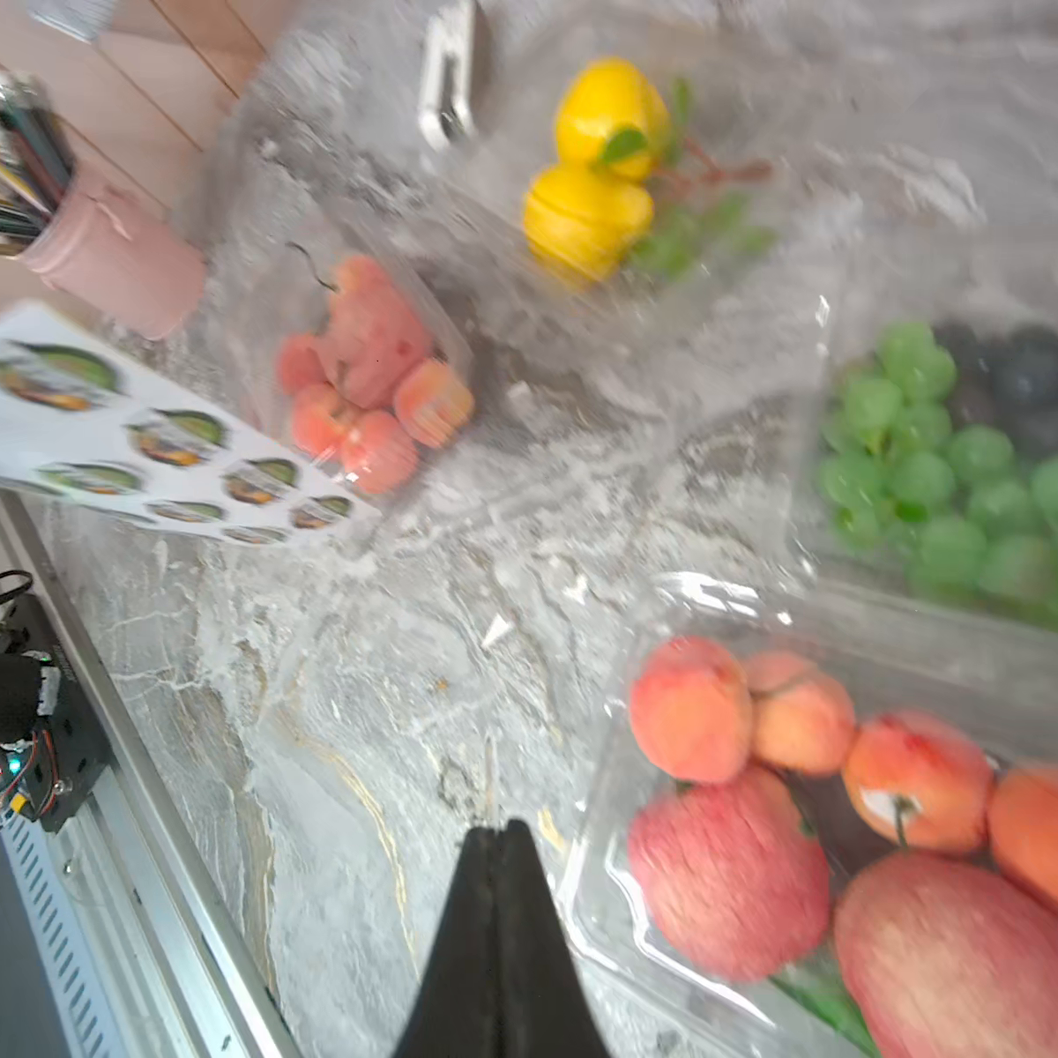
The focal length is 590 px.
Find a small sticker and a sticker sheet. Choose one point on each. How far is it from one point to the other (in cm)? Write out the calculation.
Small sticker: pixel (262, 479), depth ≈ 24.9 cm
Sticker sheet: pixel (26, 398), depth ≈ 12.2 cm
Offset in the image plane ≈ 0.8 cm
Depth offset = 24.9 - 12.2 = 12.7 cm
Total distance = √(offset in the image plane² + depth offset²) = √(0.8² + 12.7²) = 12.7 cm
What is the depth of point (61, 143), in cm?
44.3
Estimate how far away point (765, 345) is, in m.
0.297
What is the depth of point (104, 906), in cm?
39.6
